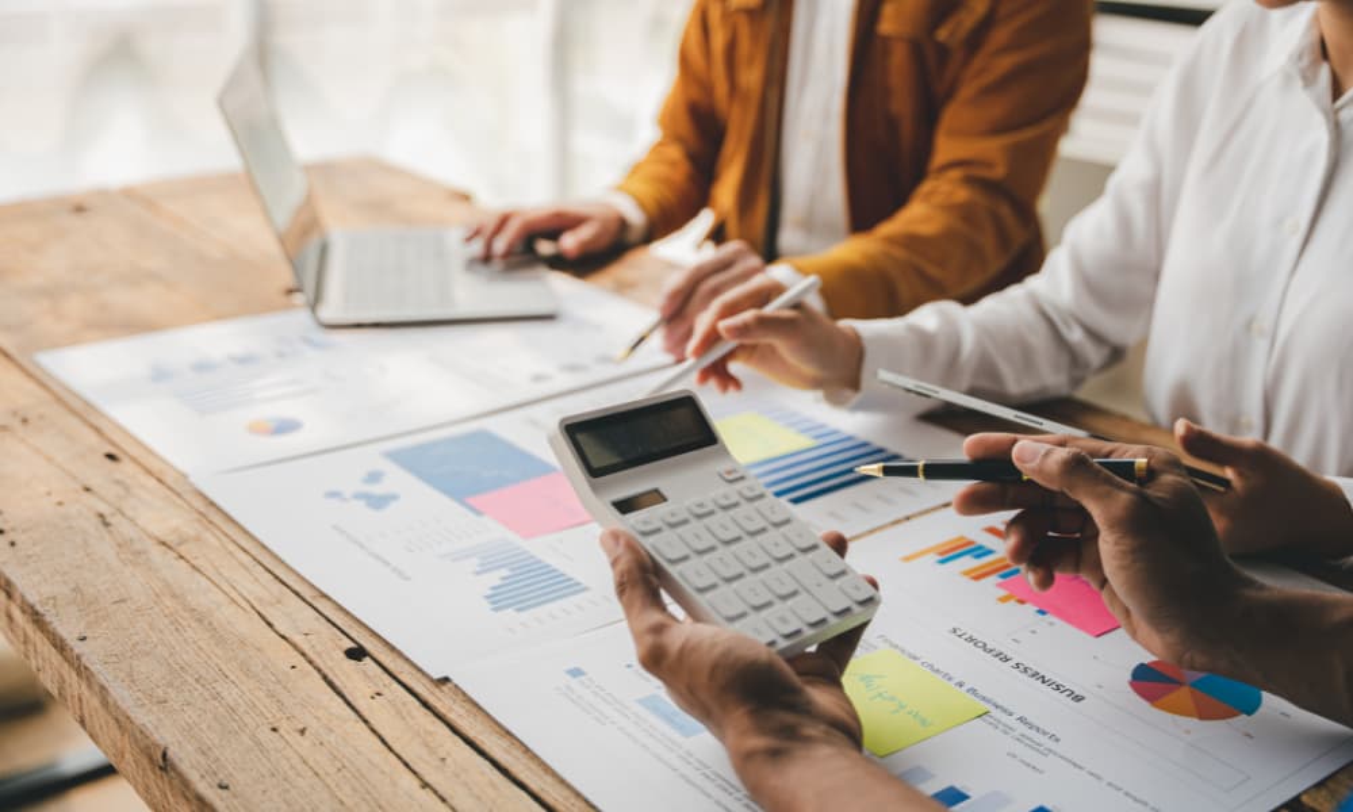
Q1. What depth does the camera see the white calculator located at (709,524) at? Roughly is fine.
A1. The depth of the white calculator located at (709,524) is 91 centimeters.

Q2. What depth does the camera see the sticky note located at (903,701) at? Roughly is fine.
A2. The depth of the sticky note located at (903,701) is 88 centimeters.

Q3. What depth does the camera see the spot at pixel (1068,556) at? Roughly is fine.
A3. The depth of the spot at pixel (1068,556) is 95 centimeters.

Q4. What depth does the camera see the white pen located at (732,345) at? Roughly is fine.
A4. The depth of the white pen located at (732,345) is 115 centimeters.

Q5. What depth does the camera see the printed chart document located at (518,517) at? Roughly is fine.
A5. The depth of the printed chart document located at (518,517) is 103 centimeters.

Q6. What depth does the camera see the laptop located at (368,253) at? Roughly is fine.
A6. The depth of the laptop located at (368,253) is 140 centimeters.

